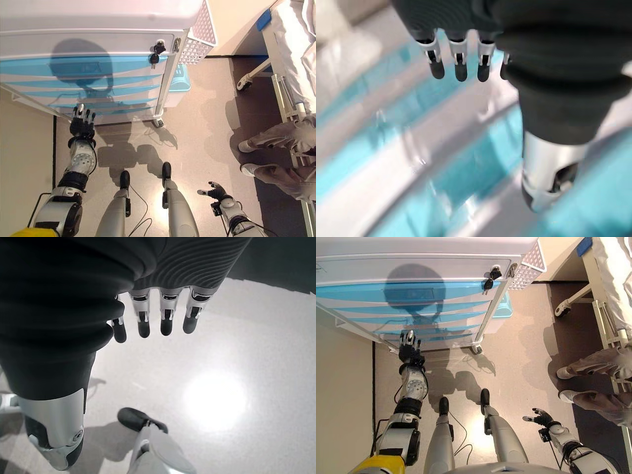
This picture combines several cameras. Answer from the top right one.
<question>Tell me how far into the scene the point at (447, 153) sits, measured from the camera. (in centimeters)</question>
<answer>20.2</answer>
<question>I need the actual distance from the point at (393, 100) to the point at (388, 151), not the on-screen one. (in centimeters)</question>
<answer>9.5</answer>
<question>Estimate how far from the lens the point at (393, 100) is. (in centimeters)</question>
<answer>26.7</answer>
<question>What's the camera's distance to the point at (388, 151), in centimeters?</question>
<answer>22.3</answer>
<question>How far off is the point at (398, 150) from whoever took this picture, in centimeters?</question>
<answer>22.0</answer>
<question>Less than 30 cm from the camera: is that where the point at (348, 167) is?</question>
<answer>yes</answer>
